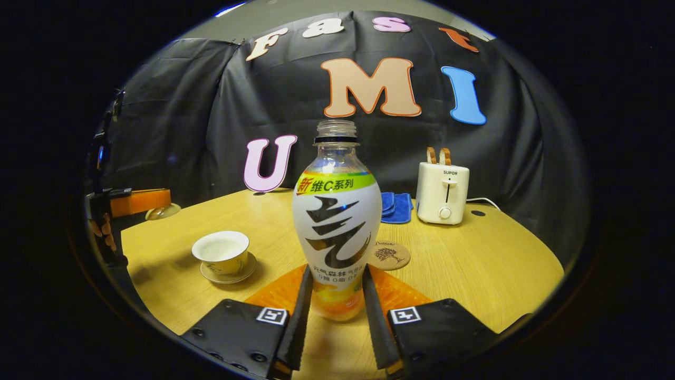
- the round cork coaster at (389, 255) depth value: 283 mm
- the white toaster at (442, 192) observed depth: 381 mm
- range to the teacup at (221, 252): 202 mm
